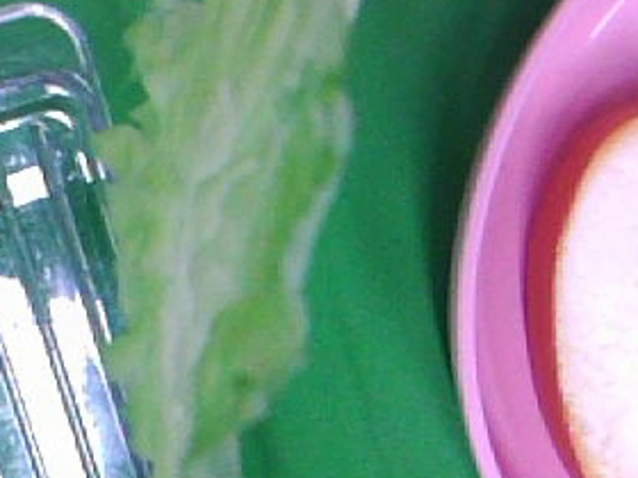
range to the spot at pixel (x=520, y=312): 24.9 cm
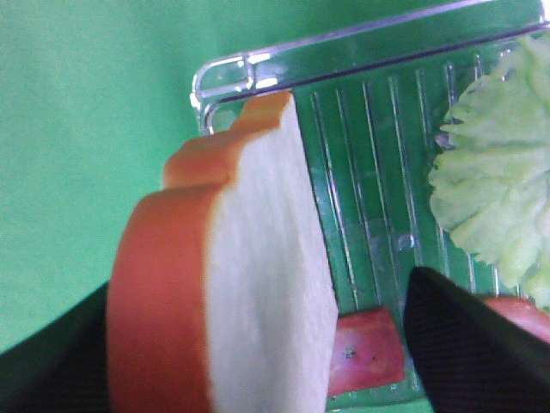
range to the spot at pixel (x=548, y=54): 15.2 cm
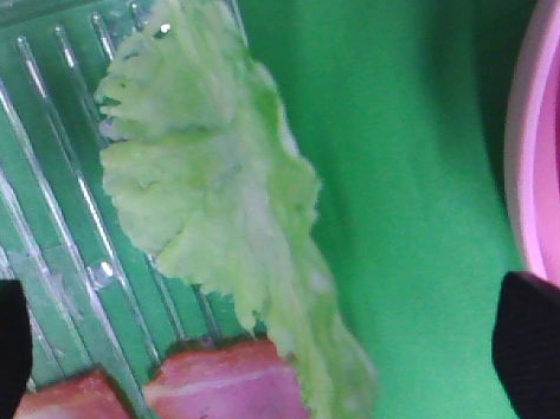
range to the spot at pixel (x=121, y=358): 19.9 cm
